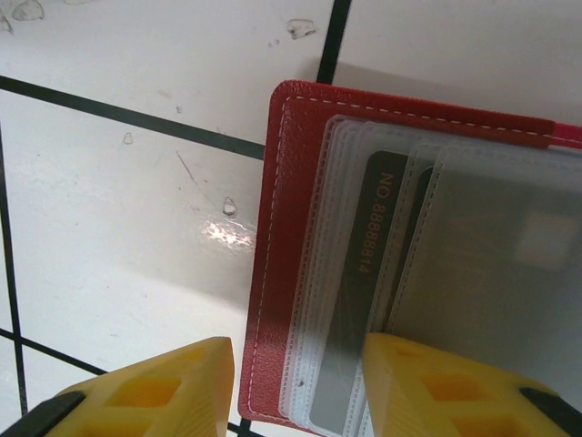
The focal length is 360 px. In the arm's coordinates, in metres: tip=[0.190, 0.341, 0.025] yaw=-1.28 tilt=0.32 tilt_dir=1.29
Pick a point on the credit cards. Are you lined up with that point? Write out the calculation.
Credit cards: at (359, 273)
Spot straight below the gripper: (302, 346)
Gap right in the image: about 0.015 m
Gap up in the image: about 0.023 m
Image right, in the arm's axes = (cos(yaw), sin(yaw)) = (cos(-1.28), sin(-1.28)) = (0.287, -0.958)
Image up, in the arm's axes = (-sin(yaw), cos(yaw)) = (0.958, 0.287)
Move = gap right * image right + gap up * image up = 0.015 * (0.287, -0.958) + 0.023 * (0.958, 0.287) = (0.026, -0.008) m
Target = tip + move = (0.190, 0.341) + (0.026, -0.008) = (0.216, 0.333) m
Distance to move = sqrt(0.026^2 + (-0.008)^2) = 0.027 m
Lined up (within 0.02 m)? 0.027 >= 0.02, so no
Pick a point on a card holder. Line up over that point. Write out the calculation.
Card holder: at (274, 273)
Spot straight below the gripper: (302, 346)
Gap right in the image: about -0.008 m
Gap up in the image: about 0.020 m
Image right, in the arm's axes = (cos(yaw), sin(yaw)) = (cos(-1.28), sin(-1.28)) = (0.287, -0.958)
Image up, in the arm's axes = (-sin(yaw), cos(yaw)) = (0.958, 0.287)
Move = gap right * image right + gap up * image up = -0.008 * (0.287, -0.958) + 0.020 * (0.958, 0.287) = (0.017, 0.013) m
Target = tip + move = (0.190, 0.341) + (0.017, 0.013) = (0.207, 0.354) m
Distance to move = sqrt(0.017^2 + 0.013^2) = 0.021 m
Lined up to begin with (within 0.02 m)? 0.021 >= 0.02, so no
